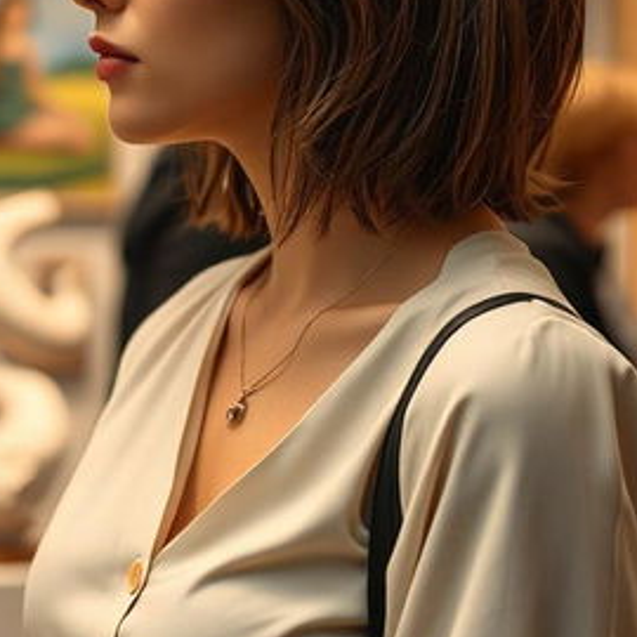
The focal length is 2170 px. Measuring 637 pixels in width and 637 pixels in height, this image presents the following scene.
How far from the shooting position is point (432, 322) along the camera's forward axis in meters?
1.40

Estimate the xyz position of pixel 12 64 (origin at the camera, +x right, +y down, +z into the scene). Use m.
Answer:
(-1.10, -0.91, 7.72)

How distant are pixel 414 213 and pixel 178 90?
185mm

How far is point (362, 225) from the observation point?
153 centimetres

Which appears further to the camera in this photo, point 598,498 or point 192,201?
point 192,201

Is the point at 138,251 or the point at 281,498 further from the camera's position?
the point at 138,251

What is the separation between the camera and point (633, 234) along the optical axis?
287 inches

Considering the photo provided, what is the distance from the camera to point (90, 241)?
785cm

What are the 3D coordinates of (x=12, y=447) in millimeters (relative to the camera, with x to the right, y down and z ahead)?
(-663, 280, 4700)

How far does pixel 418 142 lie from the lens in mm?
1449

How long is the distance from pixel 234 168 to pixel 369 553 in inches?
21.4

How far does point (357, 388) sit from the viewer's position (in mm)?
1388

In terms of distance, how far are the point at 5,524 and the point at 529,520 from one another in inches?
136

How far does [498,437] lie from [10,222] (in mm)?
3658

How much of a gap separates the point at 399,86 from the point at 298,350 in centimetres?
22

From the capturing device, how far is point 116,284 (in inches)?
309

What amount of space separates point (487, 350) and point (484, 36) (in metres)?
0.24

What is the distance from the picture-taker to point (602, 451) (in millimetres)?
1288

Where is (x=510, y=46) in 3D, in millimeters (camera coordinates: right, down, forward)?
(128, -181, 1442)

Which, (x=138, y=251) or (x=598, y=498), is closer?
(x=598, y=498)

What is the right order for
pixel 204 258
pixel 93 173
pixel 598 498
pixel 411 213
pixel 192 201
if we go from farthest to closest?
pixel 93 173, pixel 204 258, pixel 192 201, pixel 411 213, pixel 598 498

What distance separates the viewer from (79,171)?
7804 millimetres

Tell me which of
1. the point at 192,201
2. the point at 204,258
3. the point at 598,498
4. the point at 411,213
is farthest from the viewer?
the point at 204,258
